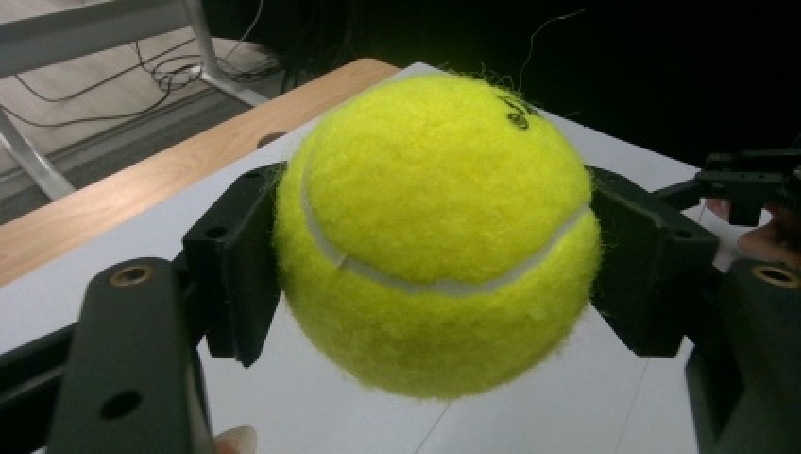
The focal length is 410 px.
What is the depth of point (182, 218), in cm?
35.4
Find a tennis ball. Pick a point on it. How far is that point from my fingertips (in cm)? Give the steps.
Where the fingertips would meet: at (418, 209), depth ≈ 10.8 cm
Tennis ball: at (437, 224), depth ≈ 7.4 cm
Ahead = object depth - fingertip depth = 7.4 - 10.8 = -3.4 cm
Right of the fingertips ≈ 0.2 cm
Down from the fingertips ≈ 0.4 cm
Total distance = sqrt(ahead^2 + right^2 + down^2) = sqrt((-3.4)^2 + 0.2^2 + 0.4^2) = 3.4 cm
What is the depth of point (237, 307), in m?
0.080
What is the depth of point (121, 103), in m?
1.761
